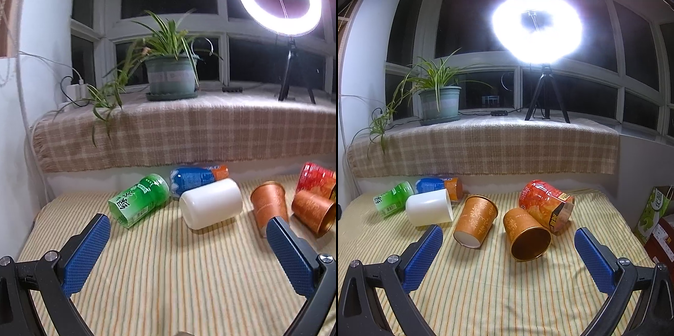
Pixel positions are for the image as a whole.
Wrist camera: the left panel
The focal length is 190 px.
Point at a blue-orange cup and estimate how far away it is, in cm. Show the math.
Position in the image: (198, 176)
Edge pixels: (170, 185), (223, 165)
Size in pixels = √((223 - 170)² + (185 - 165)²) = 57 px
Physical size ≈ 11.8 cm
Depth = focal length × physical size / size in pixels = 190 × 11.8 / 57 = 39.3 cm
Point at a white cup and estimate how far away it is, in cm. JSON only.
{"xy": [210, 203], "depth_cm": 29.9}
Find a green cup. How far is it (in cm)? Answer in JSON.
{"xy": [140, 200], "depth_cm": 32.5}
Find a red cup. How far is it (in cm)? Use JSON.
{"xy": [319, 179], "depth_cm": 32.1}
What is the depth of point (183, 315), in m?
0.179
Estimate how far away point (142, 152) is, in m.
0.405
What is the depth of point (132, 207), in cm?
31.0
